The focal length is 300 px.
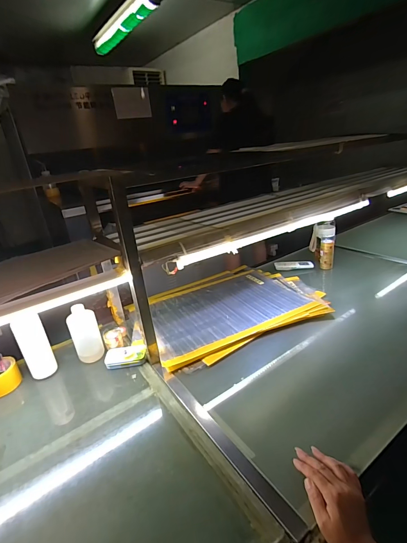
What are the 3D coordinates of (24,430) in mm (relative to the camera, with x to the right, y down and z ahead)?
(-397, 352, 665)

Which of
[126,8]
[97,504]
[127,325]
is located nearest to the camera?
[97,504]

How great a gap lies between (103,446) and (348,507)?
0.656m

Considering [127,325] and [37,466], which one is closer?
[37,466]

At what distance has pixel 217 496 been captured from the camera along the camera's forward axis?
20.19 inches

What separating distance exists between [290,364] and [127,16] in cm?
266.6

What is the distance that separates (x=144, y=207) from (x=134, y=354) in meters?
1.951

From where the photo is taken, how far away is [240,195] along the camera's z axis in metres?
2.157

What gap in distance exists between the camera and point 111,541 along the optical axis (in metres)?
0.464

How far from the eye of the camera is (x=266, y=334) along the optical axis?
92.9 cm

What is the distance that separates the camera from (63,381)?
854 millimetres

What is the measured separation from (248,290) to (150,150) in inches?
70.24

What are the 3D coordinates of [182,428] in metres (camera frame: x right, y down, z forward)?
(-0.046, 0.334, 0.640)

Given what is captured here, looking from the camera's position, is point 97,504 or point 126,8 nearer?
point 97,504

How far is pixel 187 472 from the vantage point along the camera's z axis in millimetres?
556

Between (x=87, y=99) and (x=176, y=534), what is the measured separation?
2.487 metres

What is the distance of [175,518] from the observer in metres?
0.490

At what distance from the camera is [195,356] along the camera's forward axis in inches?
32.58

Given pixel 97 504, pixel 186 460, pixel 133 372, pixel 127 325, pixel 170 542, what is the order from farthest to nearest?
pixel 127 325 > pixel 133 372 > pixel 186 460 > pixel 97 504 > pixel 170 542

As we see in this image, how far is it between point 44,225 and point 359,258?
2.376 meters

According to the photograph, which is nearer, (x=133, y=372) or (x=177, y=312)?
(x=133, y=372)

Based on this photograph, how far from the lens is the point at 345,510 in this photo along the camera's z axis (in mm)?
456

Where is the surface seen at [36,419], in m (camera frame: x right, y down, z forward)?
(-0.384, 0.340, 0.688)
